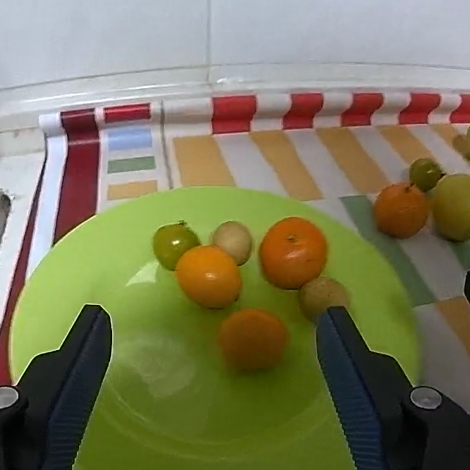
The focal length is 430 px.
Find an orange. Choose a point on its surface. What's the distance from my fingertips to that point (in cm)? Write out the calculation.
Where the fingertips would meet: at (212, 317), depth ~ 13.1 cm
Orange: at (209, 276), depth ~ 23.1 cm
Ahead = object depth - fingertip depth = 23.1 - 13.1 = 10.0 cm
Right of the fingertips ~ -0.2 cm
Down from the fingertips ~ 0.4 cm
Distance = sqrt(ahead**2 + right**2 + down**2) = sqrt(10.0**2 + (-0.2)**2 + 0.4**2) = 10.0 cm
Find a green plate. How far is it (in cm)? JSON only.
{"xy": [185, 439], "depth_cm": 17.9}
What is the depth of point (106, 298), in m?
0.244
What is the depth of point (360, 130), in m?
0.420
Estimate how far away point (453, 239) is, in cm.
29.0
